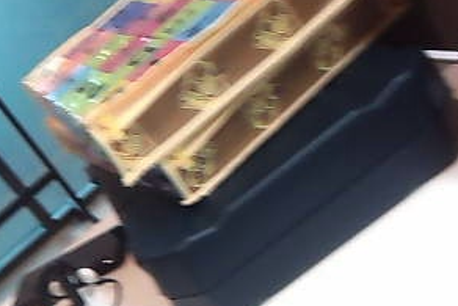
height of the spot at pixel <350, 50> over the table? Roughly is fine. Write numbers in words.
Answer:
Ten centimetres
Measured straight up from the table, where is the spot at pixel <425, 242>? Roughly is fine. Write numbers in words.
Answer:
Zero centimetres
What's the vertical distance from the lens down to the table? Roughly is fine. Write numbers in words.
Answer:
Thirty-four centimetres
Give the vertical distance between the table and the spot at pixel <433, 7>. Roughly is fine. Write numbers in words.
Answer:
Eight centimetres
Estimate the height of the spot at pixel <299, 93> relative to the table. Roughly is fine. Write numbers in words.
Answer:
Ten centimetres
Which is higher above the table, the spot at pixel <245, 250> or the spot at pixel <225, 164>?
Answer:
The spot at pixel <225, 164>
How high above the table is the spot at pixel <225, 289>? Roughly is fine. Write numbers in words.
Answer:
Four centimetres
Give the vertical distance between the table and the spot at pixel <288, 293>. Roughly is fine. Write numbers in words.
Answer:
Zero centimetres
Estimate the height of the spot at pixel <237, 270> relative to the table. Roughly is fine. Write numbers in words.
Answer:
Four centimetres
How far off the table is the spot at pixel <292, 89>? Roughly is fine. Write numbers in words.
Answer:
Eleven centimetres
